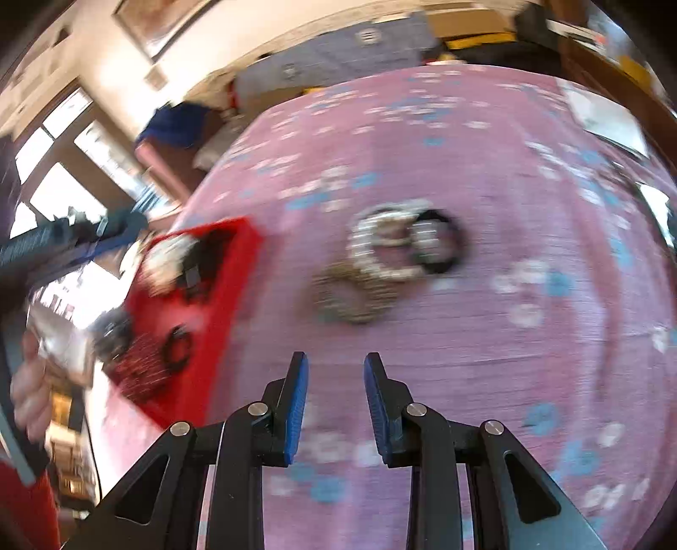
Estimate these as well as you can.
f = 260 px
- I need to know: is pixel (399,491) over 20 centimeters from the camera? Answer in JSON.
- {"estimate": false}
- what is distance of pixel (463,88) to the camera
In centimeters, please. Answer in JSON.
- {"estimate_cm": 30.5}
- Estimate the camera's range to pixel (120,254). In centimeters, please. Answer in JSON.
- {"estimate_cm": 255.8}
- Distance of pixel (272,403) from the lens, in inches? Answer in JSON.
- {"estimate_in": 3.3}
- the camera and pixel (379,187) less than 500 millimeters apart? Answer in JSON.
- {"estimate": true}
